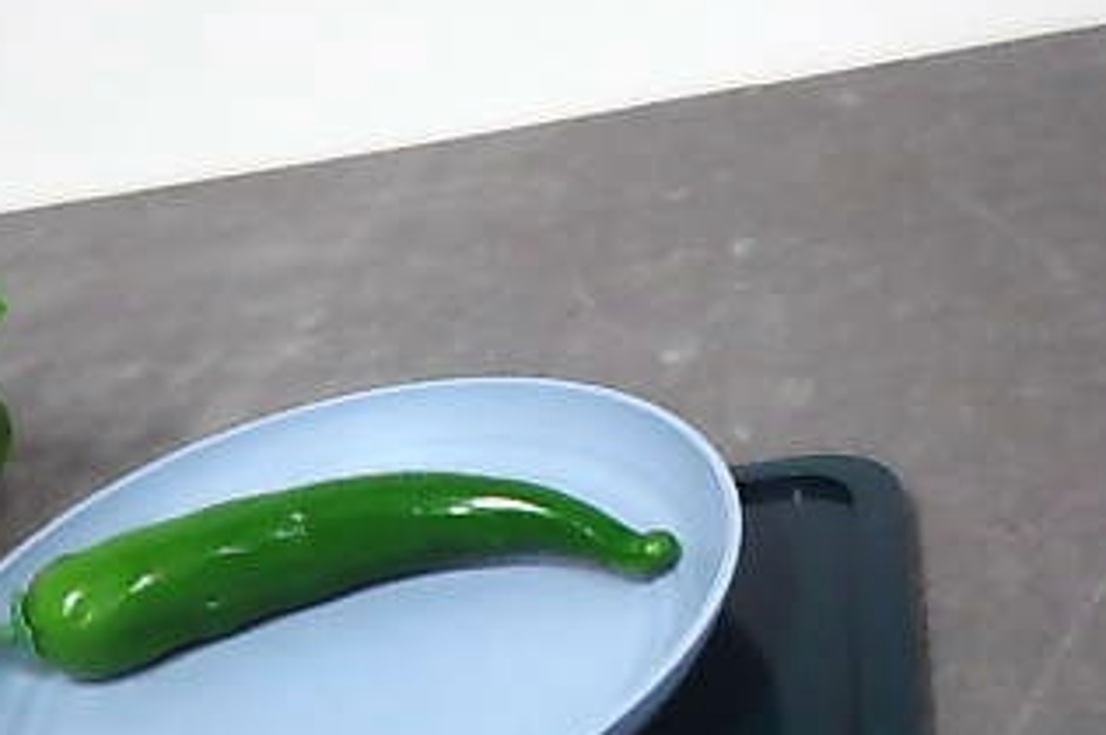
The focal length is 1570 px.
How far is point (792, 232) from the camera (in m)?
0.57
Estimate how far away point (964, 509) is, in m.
0.39
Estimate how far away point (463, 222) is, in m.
0.65
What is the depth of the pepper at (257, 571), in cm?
38.5
